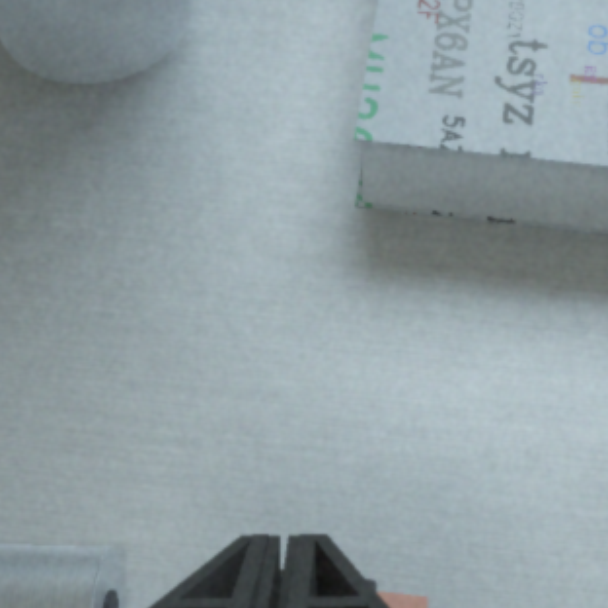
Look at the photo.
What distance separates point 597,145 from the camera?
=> 9.5 in
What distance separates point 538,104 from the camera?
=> 9.7 in
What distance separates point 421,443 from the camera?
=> 9.4 in
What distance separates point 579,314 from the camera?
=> 10.0 in
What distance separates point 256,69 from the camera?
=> 11.7 in
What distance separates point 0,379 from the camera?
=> 10.0 in
